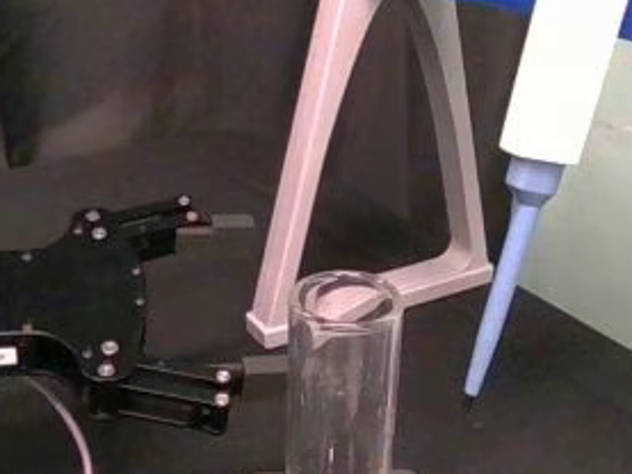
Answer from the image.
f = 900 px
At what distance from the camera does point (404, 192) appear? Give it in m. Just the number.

0.931

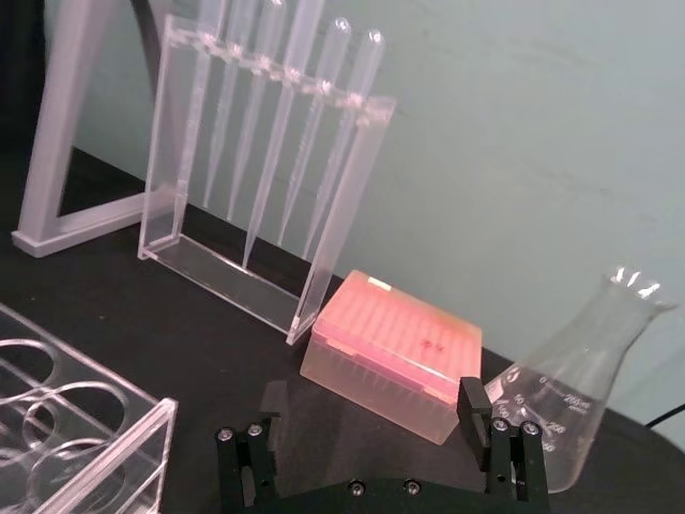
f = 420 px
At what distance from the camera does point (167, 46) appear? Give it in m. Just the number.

0.279

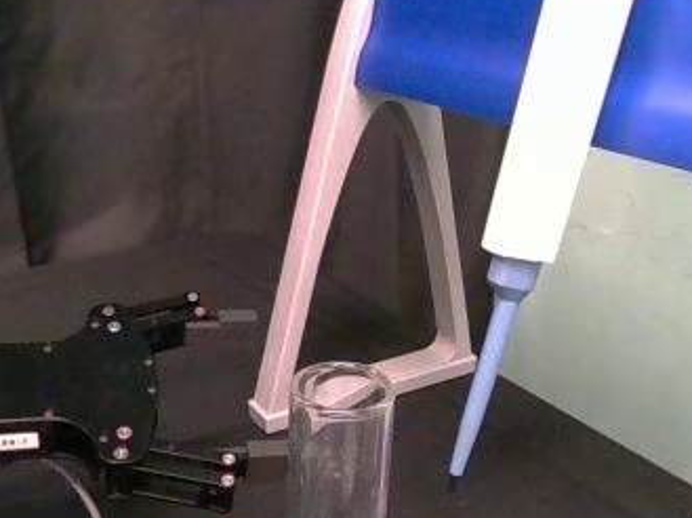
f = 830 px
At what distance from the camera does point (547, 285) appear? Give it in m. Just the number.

0.952

